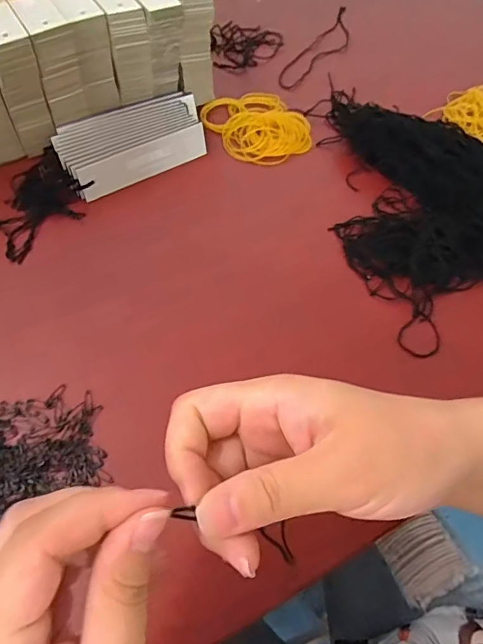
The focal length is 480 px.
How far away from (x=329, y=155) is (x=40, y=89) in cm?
27.3

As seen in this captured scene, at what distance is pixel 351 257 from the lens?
16.10 inches

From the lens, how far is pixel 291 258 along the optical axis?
0.431 metres

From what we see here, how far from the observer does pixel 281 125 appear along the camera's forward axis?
0.480m

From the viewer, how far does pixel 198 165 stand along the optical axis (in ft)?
1.525

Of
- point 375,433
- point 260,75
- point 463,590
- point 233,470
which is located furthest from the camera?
point 260,75

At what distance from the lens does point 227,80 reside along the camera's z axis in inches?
21.94

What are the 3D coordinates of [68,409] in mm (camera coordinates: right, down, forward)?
(-119, 60, 329)

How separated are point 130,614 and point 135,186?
0.373 m

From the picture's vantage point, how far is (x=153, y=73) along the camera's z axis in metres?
0.460

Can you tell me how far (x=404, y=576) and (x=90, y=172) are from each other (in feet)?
1.601

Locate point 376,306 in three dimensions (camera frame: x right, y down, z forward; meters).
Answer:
(0.116, -0.013, 0.411)

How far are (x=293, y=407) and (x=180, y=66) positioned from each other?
0.412 meters

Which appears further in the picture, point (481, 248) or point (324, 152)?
point (324, 152)

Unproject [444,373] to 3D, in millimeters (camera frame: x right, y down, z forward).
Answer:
(178, 45, 421)

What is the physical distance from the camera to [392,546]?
1.661ft

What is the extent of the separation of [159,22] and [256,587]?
45.8 cm

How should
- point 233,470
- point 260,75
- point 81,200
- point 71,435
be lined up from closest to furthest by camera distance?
1. point 233,470
2. point 71,435
3. point 81,200
4. point 260,75

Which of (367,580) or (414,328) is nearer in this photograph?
(414,328)

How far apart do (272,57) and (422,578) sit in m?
0.590

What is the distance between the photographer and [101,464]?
311 millimetres

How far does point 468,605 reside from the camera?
47.2 cm

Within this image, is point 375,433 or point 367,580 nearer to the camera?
point 375,433
